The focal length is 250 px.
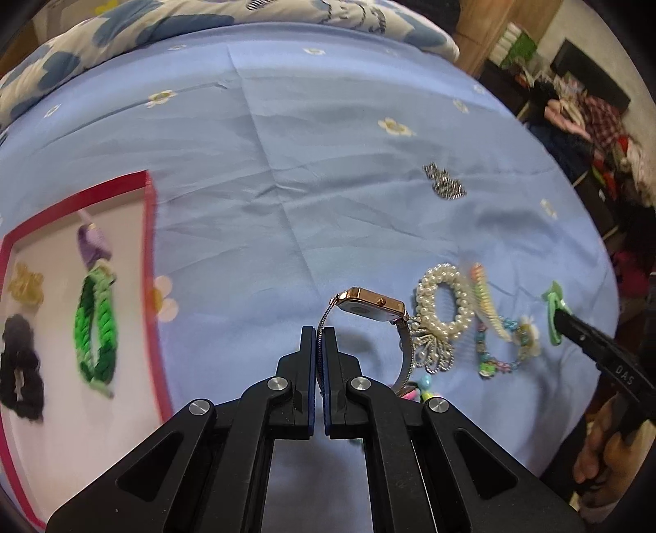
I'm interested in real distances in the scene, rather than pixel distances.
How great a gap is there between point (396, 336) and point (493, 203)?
0.774 feet

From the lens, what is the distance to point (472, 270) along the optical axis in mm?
197

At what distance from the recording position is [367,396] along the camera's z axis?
0.236 feet

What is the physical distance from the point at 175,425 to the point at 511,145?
66.5 cm

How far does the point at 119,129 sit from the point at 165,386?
0.304 metres

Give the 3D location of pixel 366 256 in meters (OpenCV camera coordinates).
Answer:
(0.037, -0.010, 0.188)

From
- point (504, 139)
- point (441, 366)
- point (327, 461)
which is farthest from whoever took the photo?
point (504, 139)

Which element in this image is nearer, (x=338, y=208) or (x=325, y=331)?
(x=325, y=331)

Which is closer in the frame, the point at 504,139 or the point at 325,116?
the point at 325,116

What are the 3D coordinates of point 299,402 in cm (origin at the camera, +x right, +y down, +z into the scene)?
(-0.6, 4.3, 7.4)

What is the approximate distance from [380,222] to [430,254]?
0.051 meters

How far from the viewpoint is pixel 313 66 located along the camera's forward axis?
342 millimetres

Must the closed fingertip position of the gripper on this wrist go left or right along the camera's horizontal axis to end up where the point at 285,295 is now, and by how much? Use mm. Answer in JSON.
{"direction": "left", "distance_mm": 20}

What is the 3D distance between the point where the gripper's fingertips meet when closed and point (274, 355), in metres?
0.033

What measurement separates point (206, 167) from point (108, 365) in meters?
0.179

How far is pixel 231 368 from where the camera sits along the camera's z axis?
13.5 cm

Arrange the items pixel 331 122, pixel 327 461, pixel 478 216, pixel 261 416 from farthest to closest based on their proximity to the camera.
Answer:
1. pixel 331 122
2. pixel 478 216
3. pixel 327 461
4. pixel 261 416

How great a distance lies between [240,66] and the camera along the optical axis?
303 mm

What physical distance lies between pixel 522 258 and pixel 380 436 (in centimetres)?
29.3

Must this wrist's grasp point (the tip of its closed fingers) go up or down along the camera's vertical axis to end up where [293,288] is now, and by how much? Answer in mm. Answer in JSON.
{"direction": "up", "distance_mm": 22}

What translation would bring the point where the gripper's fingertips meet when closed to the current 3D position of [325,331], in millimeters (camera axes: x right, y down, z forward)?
(5, -6, -13)

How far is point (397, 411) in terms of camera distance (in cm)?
6.4

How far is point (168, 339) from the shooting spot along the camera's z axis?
0.134 m

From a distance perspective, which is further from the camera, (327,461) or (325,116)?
(325,116)

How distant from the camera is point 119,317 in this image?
0.430ft

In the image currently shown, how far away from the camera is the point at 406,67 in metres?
0.461

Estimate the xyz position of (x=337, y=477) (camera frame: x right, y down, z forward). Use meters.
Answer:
(0.013, 0.123, 0.112)
